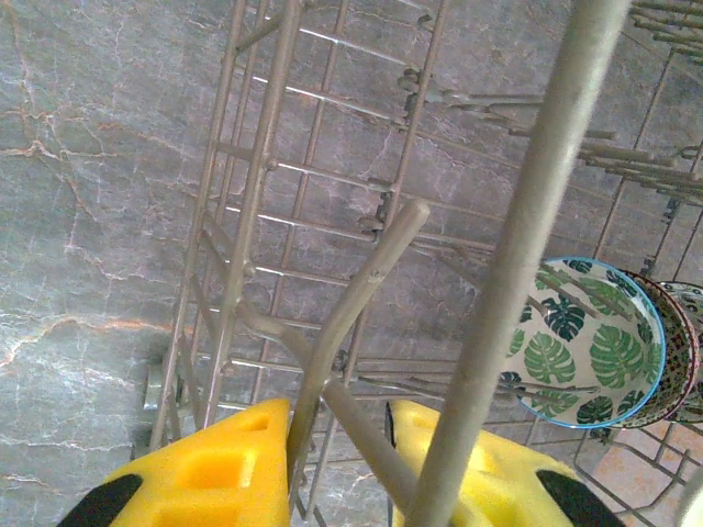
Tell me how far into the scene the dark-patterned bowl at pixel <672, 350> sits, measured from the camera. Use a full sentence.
The distance from the camera to the dark-patterned bowl at pixel <672, 350> comes out to 11.3 inches.
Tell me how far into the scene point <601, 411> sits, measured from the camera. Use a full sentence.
The distance from the camera to point <601, 411> comes out to 11.8 inches.
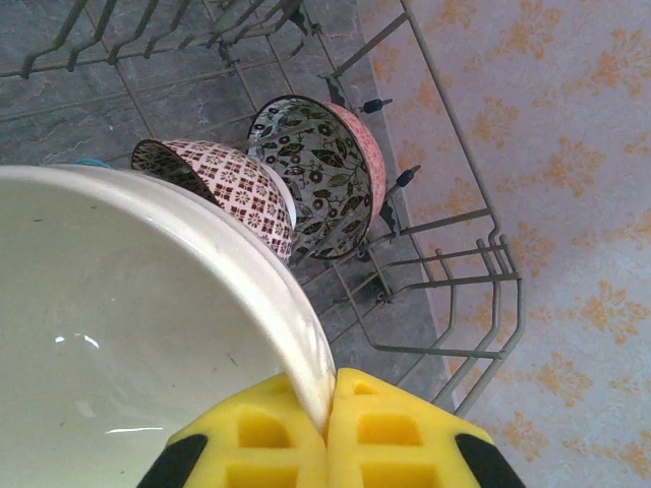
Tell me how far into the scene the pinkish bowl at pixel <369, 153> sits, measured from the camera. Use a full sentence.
The distance from the camera to the pinkish bowl at pixel <369, 153> comes out to 9.5 inches.
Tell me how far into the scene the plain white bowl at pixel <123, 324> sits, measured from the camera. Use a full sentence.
The distance from the camera to the plain white bowl at pixel <123, 324> comes out to 4.9 inches.
